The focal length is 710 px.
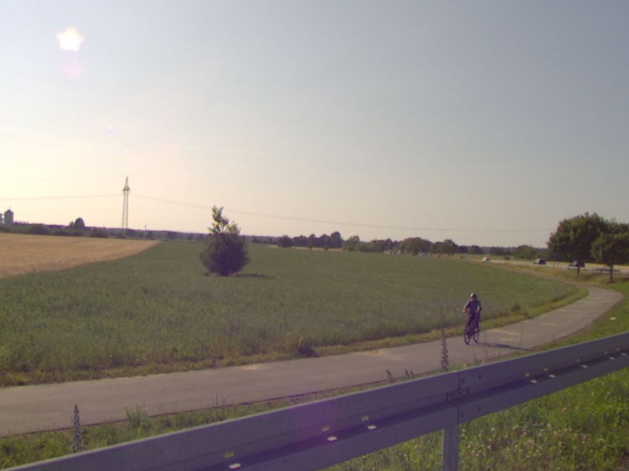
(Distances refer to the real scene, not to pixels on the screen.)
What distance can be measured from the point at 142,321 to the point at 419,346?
894 centimetres

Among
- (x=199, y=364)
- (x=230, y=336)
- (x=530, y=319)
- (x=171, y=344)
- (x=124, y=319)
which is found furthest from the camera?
(x=530, y=319)

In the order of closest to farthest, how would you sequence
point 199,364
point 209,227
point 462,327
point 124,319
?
point 199,364 < point 124,319 < point 462,327 < point 209,227

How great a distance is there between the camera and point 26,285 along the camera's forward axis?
33.0 metres

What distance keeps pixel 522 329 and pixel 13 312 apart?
22.3 metres

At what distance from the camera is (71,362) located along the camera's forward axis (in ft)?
45.0

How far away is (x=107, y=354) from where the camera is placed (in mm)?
14824

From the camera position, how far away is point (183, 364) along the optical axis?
15.5 meters

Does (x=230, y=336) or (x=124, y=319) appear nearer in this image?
(x=230, y=336)

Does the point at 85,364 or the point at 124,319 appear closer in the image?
the point at 85,364

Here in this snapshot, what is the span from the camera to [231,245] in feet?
224

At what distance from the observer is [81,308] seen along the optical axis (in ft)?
71.6

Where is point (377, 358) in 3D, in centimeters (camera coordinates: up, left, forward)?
(-317, -161, 1950)

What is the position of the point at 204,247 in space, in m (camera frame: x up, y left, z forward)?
(-1.13, 10.87, 69.80)

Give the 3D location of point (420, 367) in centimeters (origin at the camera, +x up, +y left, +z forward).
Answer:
(-314, -254, 1828)

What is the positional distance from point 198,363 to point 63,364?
11.0ft

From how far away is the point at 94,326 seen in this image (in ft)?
61.3

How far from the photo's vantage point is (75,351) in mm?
14094

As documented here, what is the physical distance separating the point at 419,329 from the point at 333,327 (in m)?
6.31

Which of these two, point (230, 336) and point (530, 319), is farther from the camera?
point (530, 319)

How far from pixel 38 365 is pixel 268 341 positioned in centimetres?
768

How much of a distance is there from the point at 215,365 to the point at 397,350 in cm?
750

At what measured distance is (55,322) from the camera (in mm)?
18656
